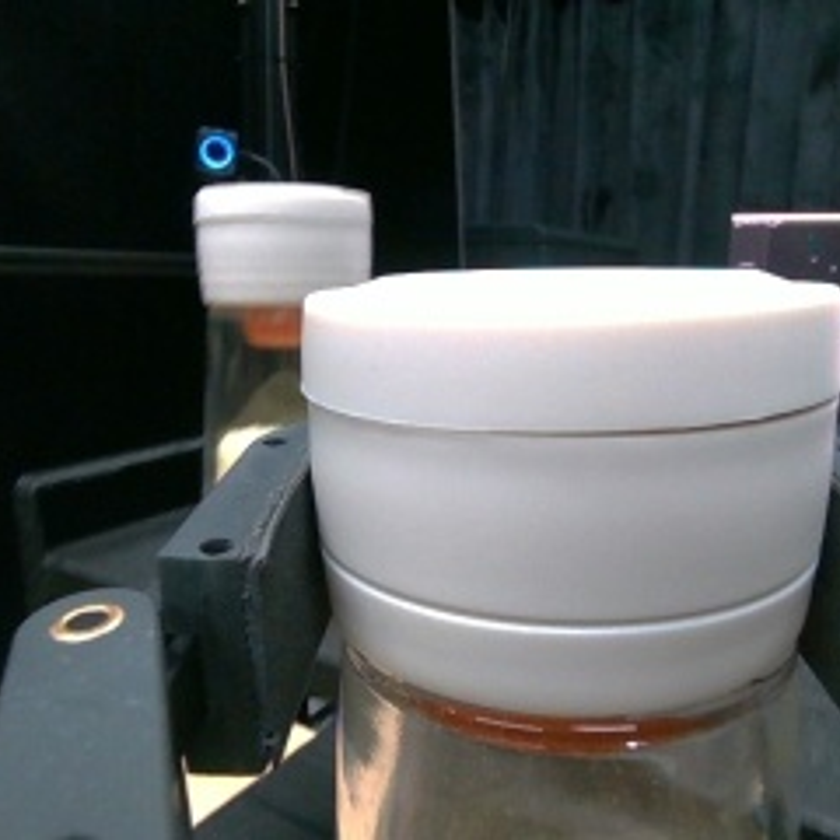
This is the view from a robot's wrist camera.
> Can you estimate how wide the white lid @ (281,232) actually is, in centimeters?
3.7 centimeters
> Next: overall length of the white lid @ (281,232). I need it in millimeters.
55 millimeters
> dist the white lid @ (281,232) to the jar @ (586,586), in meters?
0.199 meters
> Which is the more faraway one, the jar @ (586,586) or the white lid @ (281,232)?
The white lid
